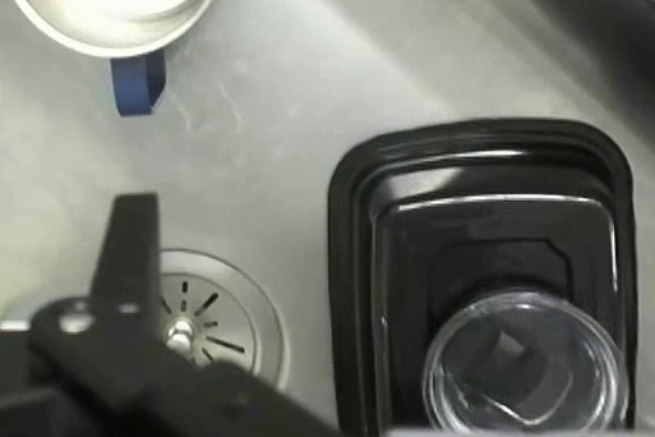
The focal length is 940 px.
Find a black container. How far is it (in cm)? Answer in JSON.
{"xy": [481, 205], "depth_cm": 43.6}
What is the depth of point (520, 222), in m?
0.434
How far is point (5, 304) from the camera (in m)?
0.508
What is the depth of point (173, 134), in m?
0.483
